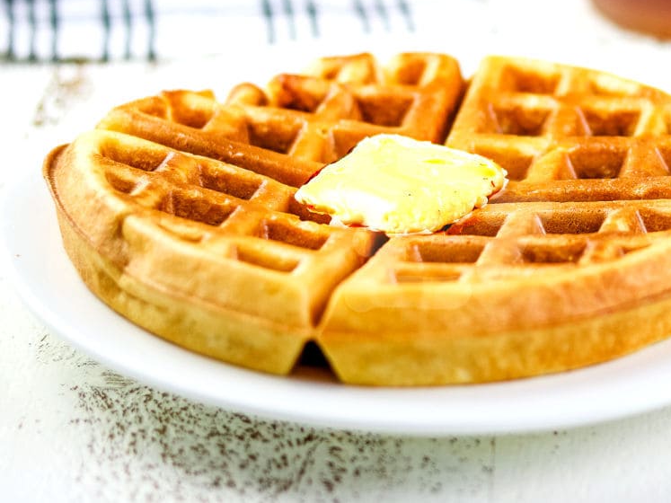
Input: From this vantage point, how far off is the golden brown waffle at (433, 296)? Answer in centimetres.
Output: I'd say 37.2 centimetres.
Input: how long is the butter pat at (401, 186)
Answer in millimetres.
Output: It's about 49 millimetres long.
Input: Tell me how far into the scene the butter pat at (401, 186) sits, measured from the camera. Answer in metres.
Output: Around 0.413 metres.
